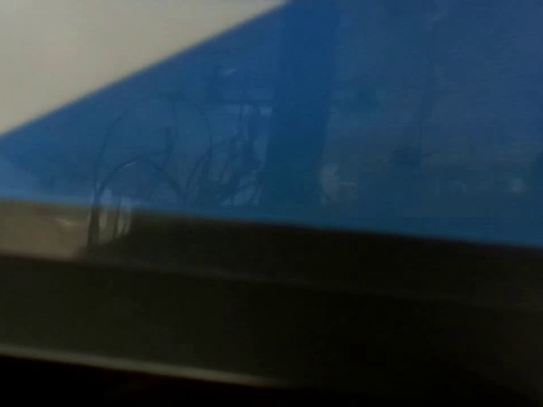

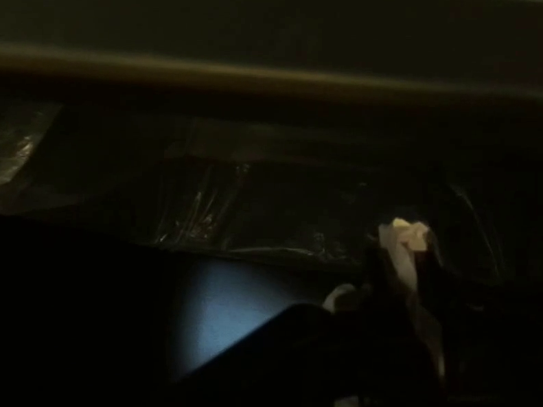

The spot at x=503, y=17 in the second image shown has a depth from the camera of 0.075 meters.
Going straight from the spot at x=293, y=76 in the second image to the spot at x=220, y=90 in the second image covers 0.012 meters.
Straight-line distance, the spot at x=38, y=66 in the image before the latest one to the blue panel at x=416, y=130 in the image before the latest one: 0.057 meters.
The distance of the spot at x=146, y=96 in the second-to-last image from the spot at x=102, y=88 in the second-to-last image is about 0.007 meters.
